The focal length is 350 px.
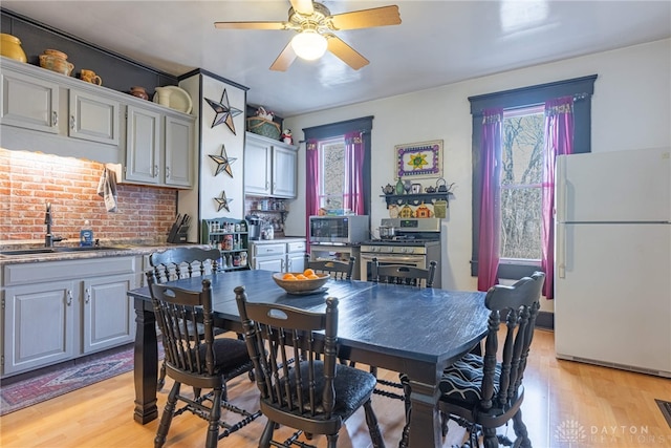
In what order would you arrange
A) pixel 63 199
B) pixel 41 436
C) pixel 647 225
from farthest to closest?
pixel 63 199
pixel 647 225
pixel 41 436

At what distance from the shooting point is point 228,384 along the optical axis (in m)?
2.57

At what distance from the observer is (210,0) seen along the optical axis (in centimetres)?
270

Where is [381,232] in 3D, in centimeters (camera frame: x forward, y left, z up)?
(453, -59, -11)

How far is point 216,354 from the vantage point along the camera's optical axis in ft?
6.15

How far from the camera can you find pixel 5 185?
2.89m

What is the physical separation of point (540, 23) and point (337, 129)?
2822 mm

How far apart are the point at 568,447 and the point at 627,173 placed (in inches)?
82.1

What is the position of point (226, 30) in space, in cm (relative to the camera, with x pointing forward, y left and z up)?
(314, 97, 172)

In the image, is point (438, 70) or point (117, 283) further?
point (438, 70)

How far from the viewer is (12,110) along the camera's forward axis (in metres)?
2.65

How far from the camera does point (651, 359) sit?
2.69 metres

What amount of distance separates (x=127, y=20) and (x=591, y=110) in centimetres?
443

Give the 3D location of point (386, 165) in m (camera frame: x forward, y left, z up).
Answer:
(4.82, -0.69, 0.80)

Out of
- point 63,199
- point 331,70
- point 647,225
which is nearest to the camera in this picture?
point 647,225

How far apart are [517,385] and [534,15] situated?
9.43ft

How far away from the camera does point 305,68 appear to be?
3.89m

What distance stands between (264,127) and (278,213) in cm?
140

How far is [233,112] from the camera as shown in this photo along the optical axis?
14.3 feet

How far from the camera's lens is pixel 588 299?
2895 mm

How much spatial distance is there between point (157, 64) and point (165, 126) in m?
0.70

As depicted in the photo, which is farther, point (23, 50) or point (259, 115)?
point (259, 115)
